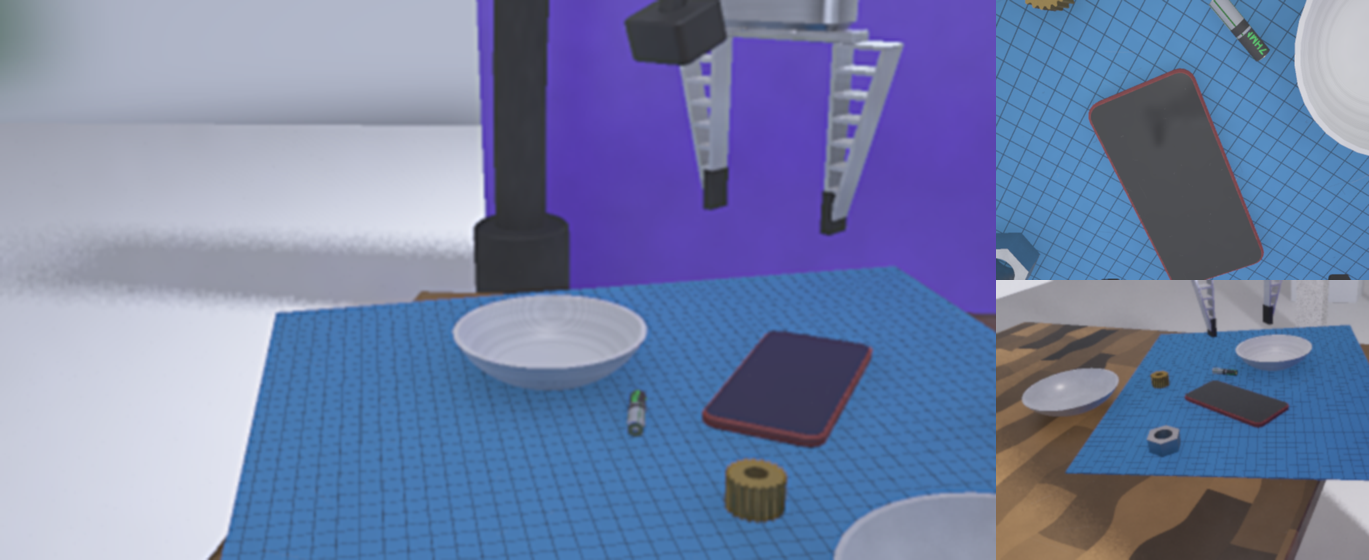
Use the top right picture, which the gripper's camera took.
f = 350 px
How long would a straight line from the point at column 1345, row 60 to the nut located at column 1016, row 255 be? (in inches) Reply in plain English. A straight line from the point at column 1345, row 60 to the nut located at column 1016, row 255 would be 9.9 inches long.
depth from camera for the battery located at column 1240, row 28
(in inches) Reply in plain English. Measured from the camera, the battery located at column 1240, row 28 is 7.8 inches away.
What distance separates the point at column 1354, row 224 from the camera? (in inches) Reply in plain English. Seen from the camera, the point at column 1354, row 224 lies at a depth of 9.8 inches.
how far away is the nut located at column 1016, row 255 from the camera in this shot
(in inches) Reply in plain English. Judging by eye, the nut located at column 1016, row 255 is 9.5 inches from the camera.
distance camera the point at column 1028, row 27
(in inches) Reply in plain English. In this image, the depth of the point at column 1028, row 27 is roughly 8.3 inches.
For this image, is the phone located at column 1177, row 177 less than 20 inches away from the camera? yes
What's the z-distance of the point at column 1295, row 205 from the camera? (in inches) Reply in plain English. The estimated depth of the point at column 1295, row 205 from the camera is 9.6 inches.
